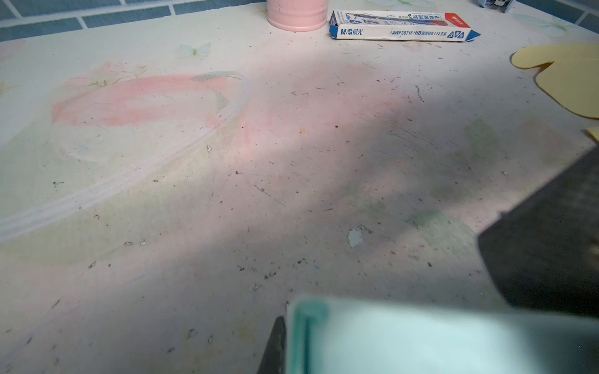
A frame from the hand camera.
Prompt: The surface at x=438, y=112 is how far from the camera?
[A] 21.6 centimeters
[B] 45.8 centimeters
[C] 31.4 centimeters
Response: A

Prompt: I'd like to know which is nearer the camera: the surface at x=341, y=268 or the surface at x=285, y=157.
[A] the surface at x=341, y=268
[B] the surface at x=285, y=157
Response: A

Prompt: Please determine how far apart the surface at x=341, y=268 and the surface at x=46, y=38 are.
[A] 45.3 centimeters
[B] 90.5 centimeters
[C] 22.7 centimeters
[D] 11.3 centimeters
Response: A

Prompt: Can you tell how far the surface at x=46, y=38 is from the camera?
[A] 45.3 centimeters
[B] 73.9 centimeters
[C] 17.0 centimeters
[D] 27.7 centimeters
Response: D

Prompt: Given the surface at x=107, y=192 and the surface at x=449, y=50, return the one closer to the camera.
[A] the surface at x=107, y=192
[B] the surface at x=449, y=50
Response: A

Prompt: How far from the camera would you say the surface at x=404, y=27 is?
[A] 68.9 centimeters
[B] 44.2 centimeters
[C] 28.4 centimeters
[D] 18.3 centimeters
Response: C

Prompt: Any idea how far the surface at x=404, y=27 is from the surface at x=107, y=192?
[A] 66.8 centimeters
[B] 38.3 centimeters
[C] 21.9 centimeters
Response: B

